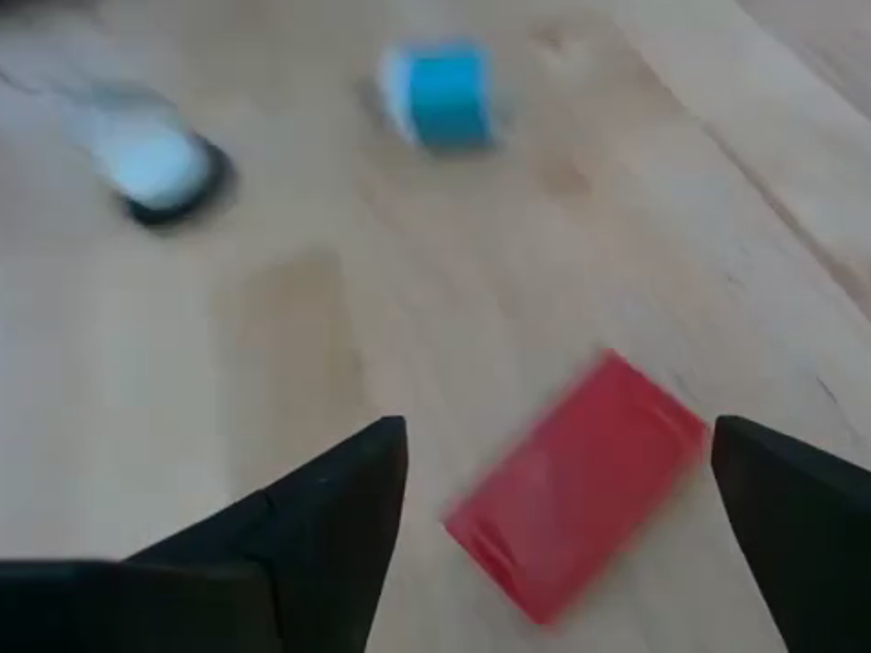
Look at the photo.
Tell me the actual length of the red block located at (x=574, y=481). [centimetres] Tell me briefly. Maybe 6.0 cm.
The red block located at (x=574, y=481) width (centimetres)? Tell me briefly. Just about 3.4 cm.
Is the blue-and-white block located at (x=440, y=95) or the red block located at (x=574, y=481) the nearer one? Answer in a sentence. It's the red block.
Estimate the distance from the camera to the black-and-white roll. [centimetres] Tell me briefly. Estimated at 22.1 cm.
